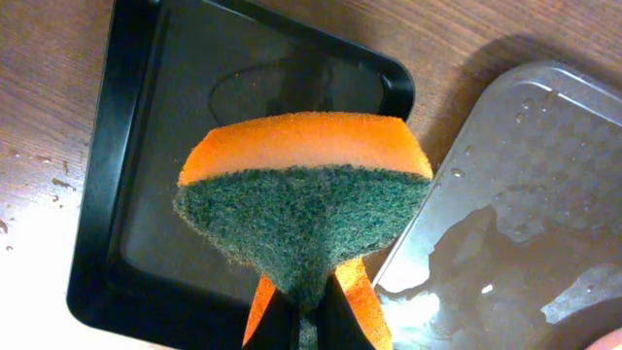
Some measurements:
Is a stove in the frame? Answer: no
Any orange-green sponge in view? Answer: yes
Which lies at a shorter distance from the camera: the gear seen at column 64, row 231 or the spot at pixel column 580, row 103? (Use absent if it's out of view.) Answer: absent
